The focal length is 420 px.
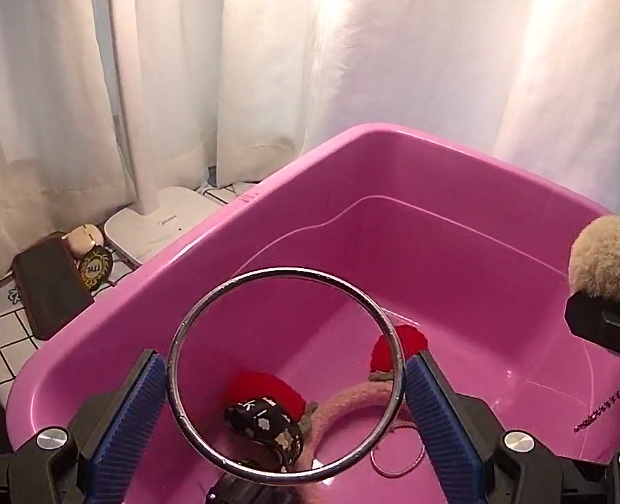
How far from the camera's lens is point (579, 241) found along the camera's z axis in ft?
0.470

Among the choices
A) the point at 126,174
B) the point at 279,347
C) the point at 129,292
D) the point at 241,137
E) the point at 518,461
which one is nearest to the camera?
the point at 518,461

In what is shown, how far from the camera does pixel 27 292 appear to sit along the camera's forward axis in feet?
1.347

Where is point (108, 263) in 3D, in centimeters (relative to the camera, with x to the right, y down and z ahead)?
(-23.4, 1.4, 45.6)

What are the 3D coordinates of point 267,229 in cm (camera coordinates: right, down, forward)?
(-2.7, -1.4, 27.2)

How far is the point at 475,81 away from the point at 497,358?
0.271 m

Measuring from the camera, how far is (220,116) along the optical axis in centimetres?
51.0

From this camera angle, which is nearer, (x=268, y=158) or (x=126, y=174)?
(x=126, y=174)

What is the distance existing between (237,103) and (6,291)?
0.373 meters

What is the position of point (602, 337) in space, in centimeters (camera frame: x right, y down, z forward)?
(10.7, 3.1, 12.6)

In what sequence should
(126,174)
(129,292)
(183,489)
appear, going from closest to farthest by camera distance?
(129,292) → (183,489) → (126,174)

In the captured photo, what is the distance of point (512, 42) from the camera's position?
320 millimetres

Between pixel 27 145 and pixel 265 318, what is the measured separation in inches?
14.67

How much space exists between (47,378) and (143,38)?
0.395 m

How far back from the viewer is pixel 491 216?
13.16 inches

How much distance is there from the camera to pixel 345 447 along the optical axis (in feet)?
1.036

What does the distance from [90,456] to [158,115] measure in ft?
1.589

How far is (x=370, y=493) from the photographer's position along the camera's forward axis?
0.939 feet

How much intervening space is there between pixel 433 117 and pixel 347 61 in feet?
0.384

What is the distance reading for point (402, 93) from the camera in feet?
1.200

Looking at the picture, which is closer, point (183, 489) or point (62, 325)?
point (183, 489)

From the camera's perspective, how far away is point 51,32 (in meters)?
0.330
